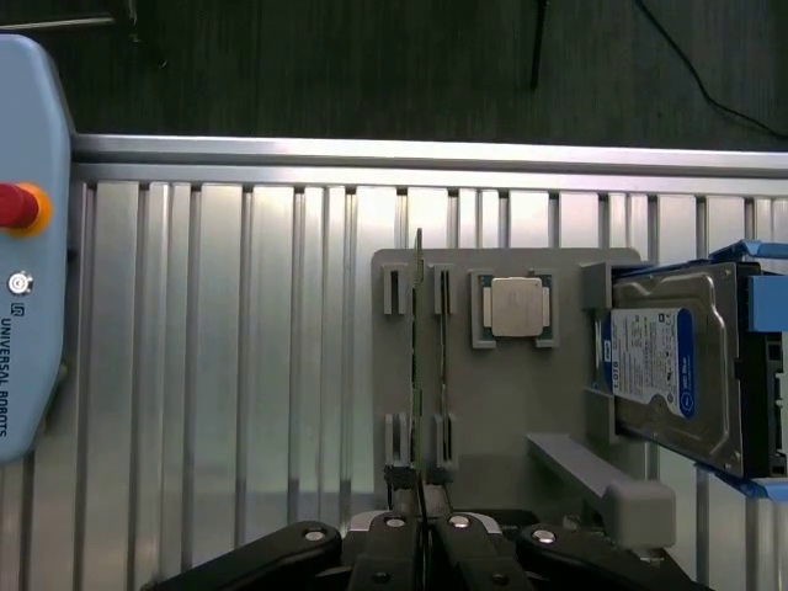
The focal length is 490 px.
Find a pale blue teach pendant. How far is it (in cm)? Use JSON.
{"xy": [24, 246], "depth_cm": 32.6}
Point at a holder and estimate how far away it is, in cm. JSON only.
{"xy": [505, 408], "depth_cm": 36.4}
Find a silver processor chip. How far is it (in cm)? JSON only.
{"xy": [515, 305], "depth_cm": 35.4}
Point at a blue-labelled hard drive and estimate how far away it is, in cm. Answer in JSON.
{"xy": [671, 365], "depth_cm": 26.9}
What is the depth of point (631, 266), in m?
0.334
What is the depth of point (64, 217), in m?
0.333
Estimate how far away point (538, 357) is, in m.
0.366
